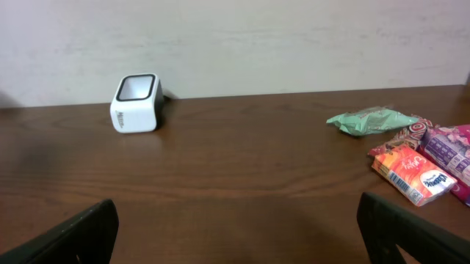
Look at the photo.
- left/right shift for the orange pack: Right 23.1 cm
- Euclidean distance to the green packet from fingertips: 39.8 cm
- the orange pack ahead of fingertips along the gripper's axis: 16.8 cm
